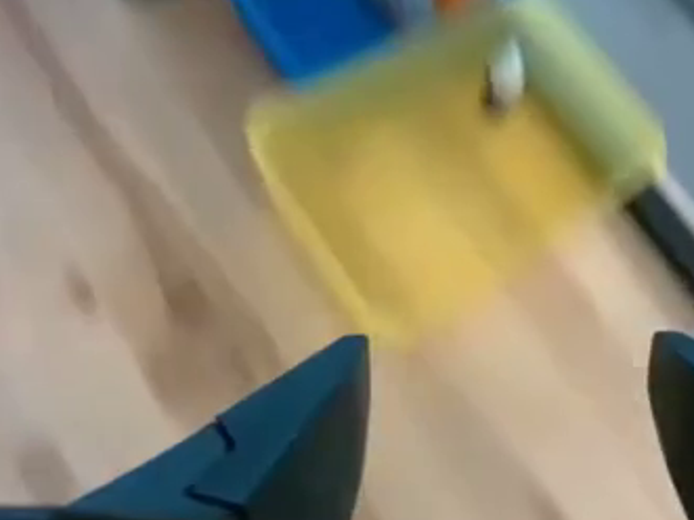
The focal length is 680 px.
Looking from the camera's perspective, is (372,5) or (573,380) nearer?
(573,380)

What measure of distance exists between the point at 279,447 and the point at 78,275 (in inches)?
12.39

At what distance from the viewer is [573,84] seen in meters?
0.37

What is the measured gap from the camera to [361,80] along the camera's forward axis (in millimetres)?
347

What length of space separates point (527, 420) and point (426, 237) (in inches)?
4.40

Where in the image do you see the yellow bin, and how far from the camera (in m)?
(426, 177), 0.389 m

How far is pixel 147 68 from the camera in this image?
40.7 centimetres

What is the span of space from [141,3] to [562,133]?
0.856 ft

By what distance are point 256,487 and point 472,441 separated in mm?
289

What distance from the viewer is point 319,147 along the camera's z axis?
379 millimetres

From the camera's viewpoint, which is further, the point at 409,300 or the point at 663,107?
the point at 663,107

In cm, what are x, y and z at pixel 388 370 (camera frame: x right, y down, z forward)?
(2.2, 5.6, 34.7)

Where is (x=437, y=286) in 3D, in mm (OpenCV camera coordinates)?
(50, 14, 365)

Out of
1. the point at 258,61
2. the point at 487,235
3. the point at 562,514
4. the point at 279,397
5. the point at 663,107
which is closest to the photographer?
the point at 279,397

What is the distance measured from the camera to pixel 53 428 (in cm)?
33.3

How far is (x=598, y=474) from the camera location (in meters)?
0.33

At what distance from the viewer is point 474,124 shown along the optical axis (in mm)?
404

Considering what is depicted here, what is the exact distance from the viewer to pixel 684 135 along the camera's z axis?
1.40 meters
